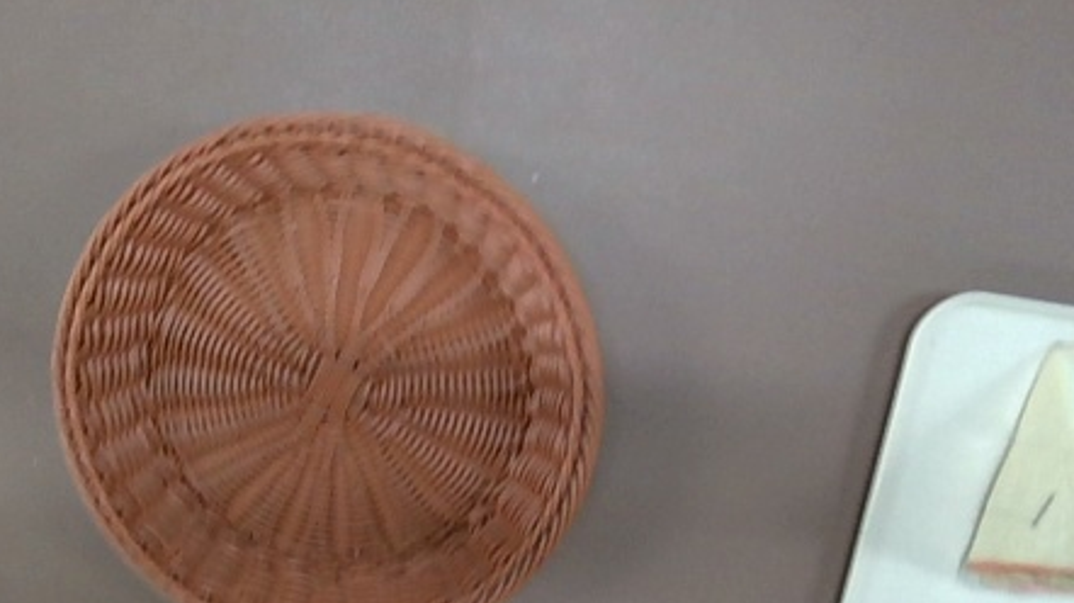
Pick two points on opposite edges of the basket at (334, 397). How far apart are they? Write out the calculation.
Physical size: about 29.0 cm
Edge pixels: (57, 385), (601, 385)
Apparent size = 601 - 57 = 544 px
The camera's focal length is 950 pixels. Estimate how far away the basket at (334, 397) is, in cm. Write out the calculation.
Depth = focal length * physical size / apparent size = 950 * 29.0 / 544 = 50.6 cm
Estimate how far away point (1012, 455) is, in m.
0.545
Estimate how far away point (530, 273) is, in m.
0.487
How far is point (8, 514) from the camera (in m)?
0.583
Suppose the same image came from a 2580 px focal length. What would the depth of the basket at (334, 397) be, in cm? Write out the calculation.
Depth = focal length * physical size / apparent size = 2580 * 29.0 / 544 = 137.5 cm
